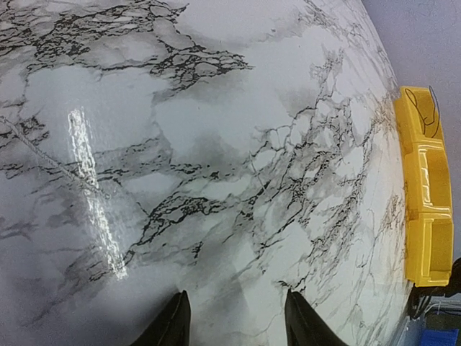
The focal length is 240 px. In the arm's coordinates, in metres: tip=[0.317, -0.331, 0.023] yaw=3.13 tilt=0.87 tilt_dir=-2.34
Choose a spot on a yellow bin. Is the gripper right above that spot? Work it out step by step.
Yellow bin: at (426, 173)
Going straight down, the gripper lands at: (214, 294)
Gap right in the image ≈ 0.389 m
Gap up in the image ≈ 0.093 m
Image right, in the arm's axes = (cos(yaw), sin(yaw)) = (cos(3.13), sin(3.13)) = (-1.000, 0.012)
Image up, in the arm's axes = (-sin(yaw), cos(yaw)) = (-0.012, -1.000)
Move = gap right × image right + gap up × image up = 0.389 × (-1.000, 0.012) + 0.093 × (-0.012, -1.000) = (-0.390, -0.088) m
Target = tip + move = (0.317, -0.331) + (-0.390, -0.088) = (-0.073, -0.419) m
Distance to move = √((-0.390)² + (-0.088)²) = 0.400 m
Lined up (within 0.02 m)? 0.400 ≥ 0.02, so no
